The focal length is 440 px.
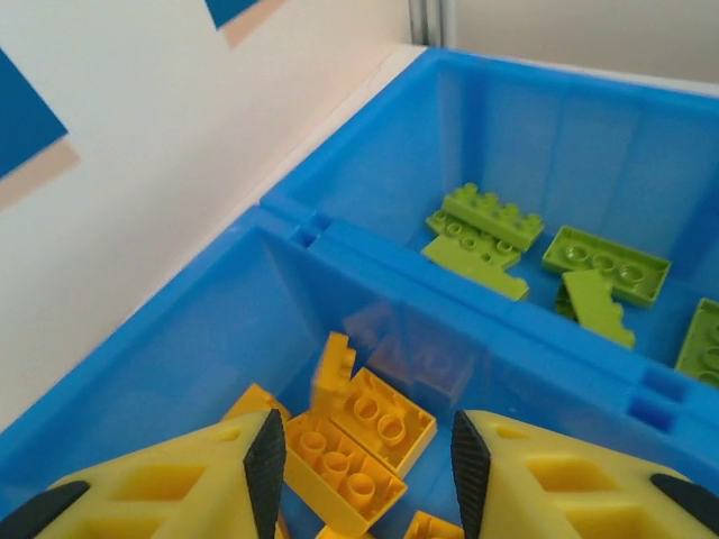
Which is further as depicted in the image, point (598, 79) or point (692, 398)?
point (598, 79)

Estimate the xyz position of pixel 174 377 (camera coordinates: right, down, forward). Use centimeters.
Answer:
(-8.1, 4.7, 19.1)

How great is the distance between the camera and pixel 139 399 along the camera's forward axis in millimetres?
181

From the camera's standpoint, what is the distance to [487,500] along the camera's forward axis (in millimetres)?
73

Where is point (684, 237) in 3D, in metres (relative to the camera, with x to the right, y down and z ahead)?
(0.178, -0.017, 0.240)

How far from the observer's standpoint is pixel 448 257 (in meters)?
0.264

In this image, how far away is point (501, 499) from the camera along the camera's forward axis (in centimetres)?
6.6

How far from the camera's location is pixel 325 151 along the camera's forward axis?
223 mm

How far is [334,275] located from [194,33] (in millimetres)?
221

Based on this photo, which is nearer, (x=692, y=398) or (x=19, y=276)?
(x=692, y=398)

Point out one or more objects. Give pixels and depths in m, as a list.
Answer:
- orange legos [371,418]: 0.220 m
- tray [167,371]: 0.187 m
- green legos [485,221]: 0.292 m

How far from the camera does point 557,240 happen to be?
0.916ft

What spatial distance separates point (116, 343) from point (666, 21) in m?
0.505

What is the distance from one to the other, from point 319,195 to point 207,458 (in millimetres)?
165

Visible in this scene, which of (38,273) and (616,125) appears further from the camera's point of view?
(38,273)

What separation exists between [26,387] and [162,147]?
0.180m

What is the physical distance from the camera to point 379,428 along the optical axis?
0.216 meters

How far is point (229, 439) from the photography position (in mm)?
77
